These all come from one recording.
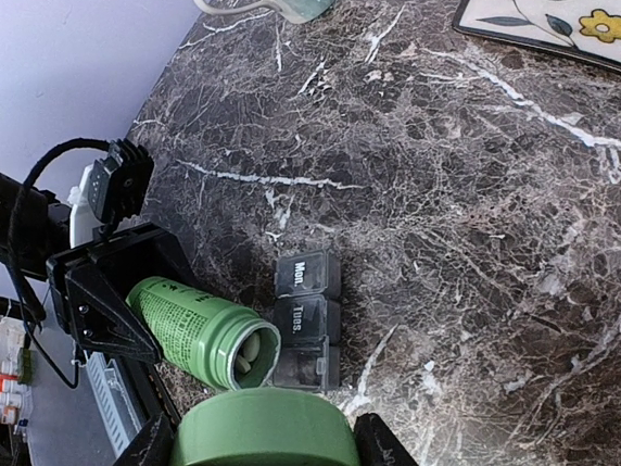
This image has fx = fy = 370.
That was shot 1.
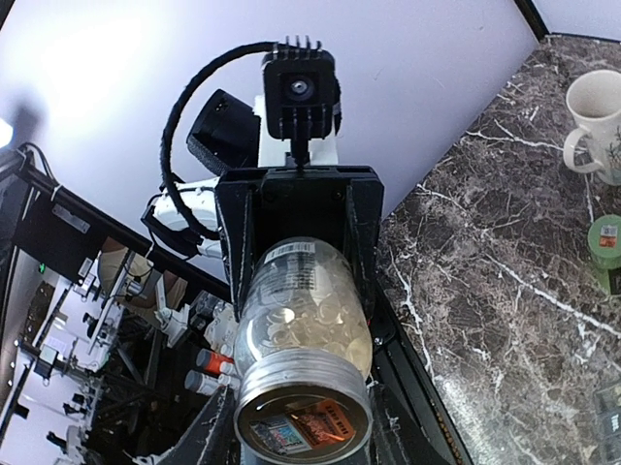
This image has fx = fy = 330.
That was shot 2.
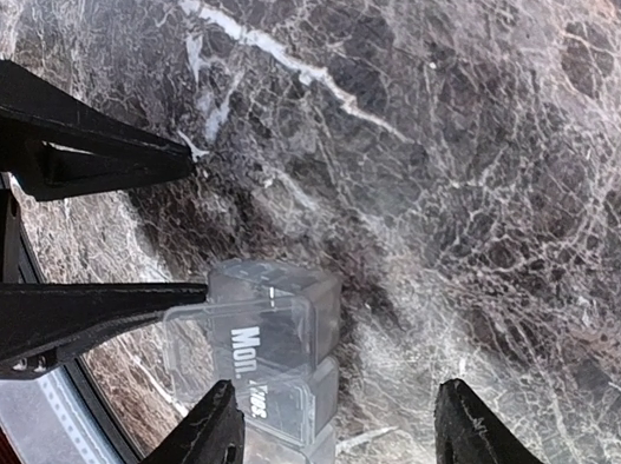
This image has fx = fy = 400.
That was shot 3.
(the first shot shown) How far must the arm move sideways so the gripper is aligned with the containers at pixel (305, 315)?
Estimate: 2.4cm to the right.

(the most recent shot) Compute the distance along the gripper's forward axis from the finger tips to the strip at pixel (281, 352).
Around 1.5cm to go.

